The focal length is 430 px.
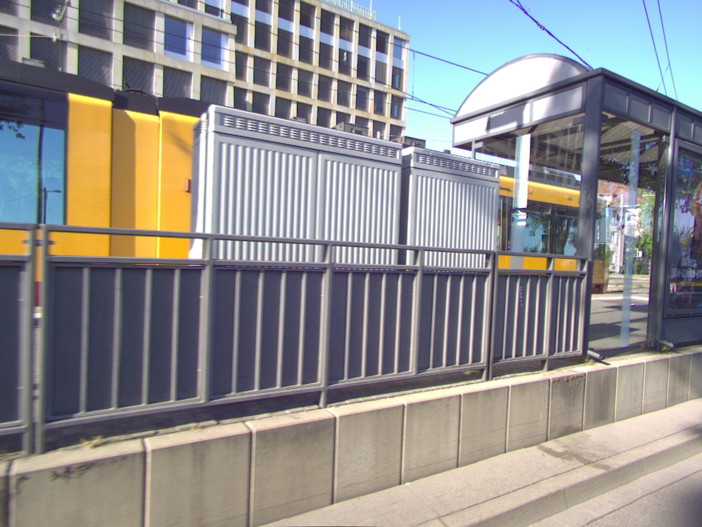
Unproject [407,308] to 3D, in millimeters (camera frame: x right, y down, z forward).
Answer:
(376, 291, 2897)

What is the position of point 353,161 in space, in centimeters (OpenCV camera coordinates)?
(2, -67, 297)

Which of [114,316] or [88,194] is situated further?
[88,194]

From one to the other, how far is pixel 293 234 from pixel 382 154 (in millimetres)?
888

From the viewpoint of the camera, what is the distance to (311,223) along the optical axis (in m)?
2.81

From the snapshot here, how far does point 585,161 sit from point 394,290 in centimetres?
243

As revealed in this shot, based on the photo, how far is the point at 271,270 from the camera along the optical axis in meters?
2.41

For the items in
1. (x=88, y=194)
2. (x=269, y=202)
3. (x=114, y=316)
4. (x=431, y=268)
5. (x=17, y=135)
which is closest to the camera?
(x=114, y=316)

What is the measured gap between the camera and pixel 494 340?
11.2 ft

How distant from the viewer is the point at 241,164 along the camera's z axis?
8.34ft

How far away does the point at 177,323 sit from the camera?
211 centimetres

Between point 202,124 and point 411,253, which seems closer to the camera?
point 202,124

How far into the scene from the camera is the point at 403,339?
9.43 feet

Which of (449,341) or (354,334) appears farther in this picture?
(449,341)

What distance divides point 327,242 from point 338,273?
1.23 ft

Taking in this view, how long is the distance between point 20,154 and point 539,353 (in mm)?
8552

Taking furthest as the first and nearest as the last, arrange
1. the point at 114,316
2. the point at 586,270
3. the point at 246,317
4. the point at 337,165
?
the point at 586,270 > the point at 337,165 > the point at 246,317 > the point at 114,316

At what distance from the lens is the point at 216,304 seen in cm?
222

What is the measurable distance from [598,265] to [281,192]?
12.9 metres

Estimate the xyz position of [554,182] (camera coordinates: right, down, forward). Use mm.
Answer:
(5377, -2065, 11671)

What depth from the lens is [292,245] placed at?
277 centimetres

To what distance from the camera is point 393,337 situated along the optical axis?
9.34 feet

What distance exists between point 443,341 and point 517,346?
87cm
